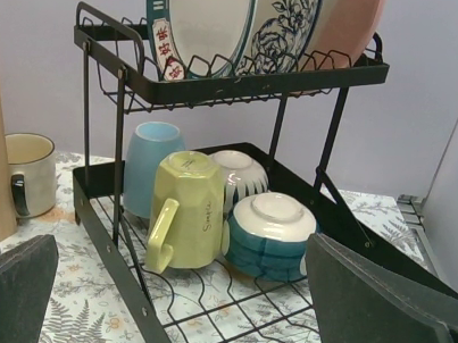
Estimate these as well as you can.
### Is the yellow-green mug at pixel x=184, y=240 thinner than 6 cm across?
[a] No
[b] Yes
a

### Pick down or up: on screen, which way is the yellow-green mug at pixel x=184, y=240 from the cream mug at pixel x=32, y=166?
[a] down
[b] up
a

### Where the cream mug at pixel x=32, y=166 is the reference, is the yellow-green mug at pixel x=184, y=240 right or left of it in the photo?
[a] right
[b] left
a

